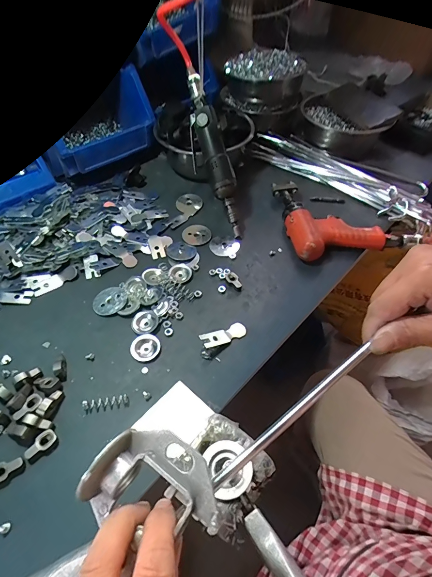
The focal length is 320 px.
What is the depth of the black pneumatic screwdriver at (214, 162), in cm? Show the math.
Opposite edges: (187, 69), (240, 237)
Actual size across the line of sight ≈ 28.0 cm
Size in the image = √((240 − 187)² + (237 − 69)²) = 176 px
Distance from the camera = focal length × actual size ÷ size in the image = 320 × 28.0 ÷ 176 = 50.9 cm
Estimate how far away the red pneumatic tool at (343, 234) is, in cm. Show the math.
Opposite edges: (273, 184), (419, 243)
Actual size across the line of sight ≈ 26.6 cm
Size in the image = √((419 − 273)² + (243 − 184)²) = 157 px
Distance from the camera = focal length × actual size ÷ size in the image = 320 × 26.6 ÷ 157 = 54.2 cm
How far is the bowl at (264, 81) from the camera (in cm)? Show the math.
Opposite edges: (222, 70), (306, 70)
Actual size across the line of sight ≈ 18.3 cm
Size in the image = 306 − 222 = 84 px
Distance from the camera = focal length × actual size ÷ size in the image = 320 × 18.3 ÷ 84 = 69.7 cm
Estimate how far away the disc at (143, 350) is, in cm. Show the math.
Opposite edges: (129, 348), (161, 348)
Actual size across the line of sight ≈ 3.8 cm
Size in the image = 161 − 129 = 32 px
Distance from the camera = focal length × actual size ÷ size in the image = 320 × 3.8 ÷ 32 = 38.0 cm
